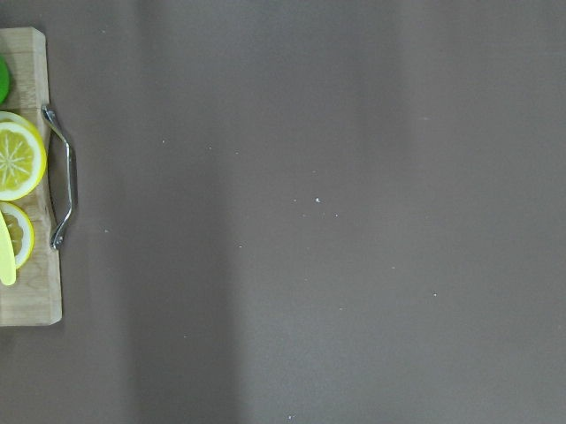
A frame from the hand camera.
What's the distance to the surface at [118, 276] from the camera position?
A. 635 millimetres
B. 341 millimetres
B.
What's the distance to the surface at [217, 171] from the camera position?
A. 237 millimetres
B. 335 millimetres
B.
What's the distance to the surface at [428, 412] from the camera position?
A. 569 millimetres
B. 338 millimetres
B.
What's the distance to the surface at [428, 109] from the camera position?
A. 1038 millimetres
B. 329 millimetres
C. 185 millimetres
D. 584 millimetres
B.
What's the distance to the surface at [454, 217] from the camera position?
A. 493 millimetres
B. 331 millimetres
B.
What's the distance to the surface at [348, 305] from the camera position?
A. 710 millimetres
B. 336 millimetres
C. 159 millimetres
B.
